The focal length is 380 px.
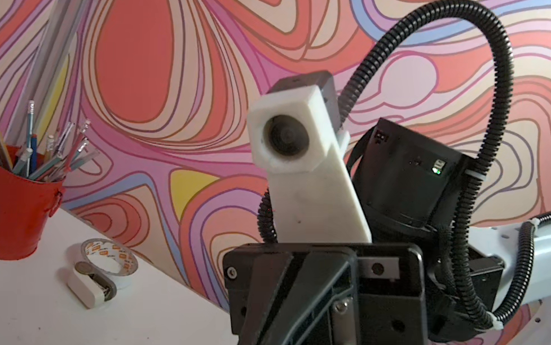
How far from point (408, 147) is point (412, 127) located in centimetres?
46.7

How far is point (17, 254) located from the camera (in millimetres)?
490

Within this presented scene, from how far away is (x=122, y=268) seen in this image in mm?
592

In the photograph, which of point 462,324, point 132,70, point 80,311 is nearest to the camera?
point 462,324

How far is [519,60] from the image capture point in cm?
65.2

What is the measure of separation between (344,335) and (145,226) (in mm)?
641

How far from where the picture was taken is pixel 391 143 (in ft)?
0.794

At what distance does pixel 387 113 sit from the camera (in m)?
0.675

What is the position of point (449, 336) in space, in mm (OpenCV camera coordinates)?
(122, 109, 269)

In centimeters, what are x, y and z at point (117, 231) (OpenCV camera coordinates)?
(-32.2, 11.3, 74.7)

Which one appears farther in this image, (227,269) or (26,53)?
(26,53)

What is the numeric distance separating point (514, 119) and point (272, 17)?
438 millimetres

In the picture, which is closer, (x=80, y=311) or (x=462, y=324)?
(x=462, y=324)

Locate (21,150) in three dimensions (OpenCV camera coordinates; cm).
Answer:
(-30.4, -2.4, 43.7)

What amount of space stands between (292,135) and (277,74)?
530 millimetres

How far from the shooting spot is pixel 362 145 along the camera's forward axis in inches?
10.27

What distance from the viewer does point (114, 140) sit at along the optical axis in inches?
28.45

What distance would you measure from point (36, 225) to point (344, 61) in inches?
21.11

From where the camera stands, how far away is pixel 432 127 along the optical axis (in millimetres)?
672

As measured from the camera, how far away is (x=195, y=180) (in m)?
0.719

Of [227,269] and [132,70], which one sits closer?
[227,269]

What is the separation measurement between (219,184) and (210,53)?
223 mm

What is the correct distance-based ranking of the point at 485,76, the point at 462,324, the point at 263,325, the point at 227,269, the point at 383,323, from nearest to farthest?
the point at 263,325 < the point at 383,323 < the point at 227,269 < the point at 462,324 < the point at 485,76
